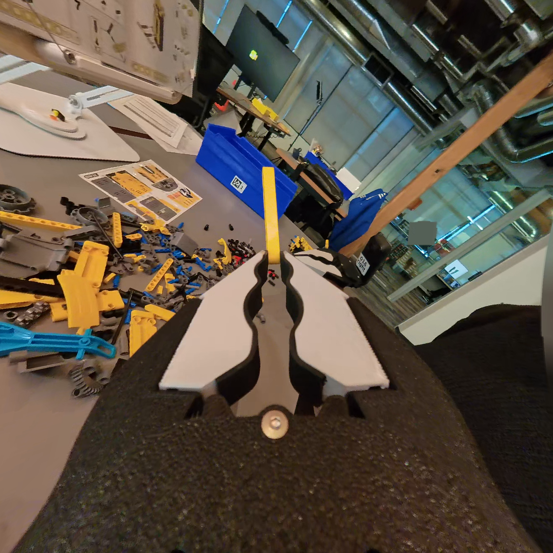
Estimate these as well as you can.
How far does the spot at pixel (7,429) lie from the point of view of this shot, in cm? Just the number.
15.2
the depth at the spot at pixel (71,537), in cm? Just the number.
3.8
Which of the spot at pixel (371,9) or the spot at pixel (544,26) is the shorter distance from the camera?
spot at pixel (544,26)
How far back from the lens is the spot at pixel (303,408), in cm? Just the number.
34.9
Please report the distance between the lens and the spot at pixel (103,49). Use cm. Just the number.
27.6
Distance of the spot at pixel (303,408) relative to the spot at pixel (544,26), in cm? Just the number.
366.7
Depth reading at the spot at pixel (31,95), in cm? Just the number.
37.6
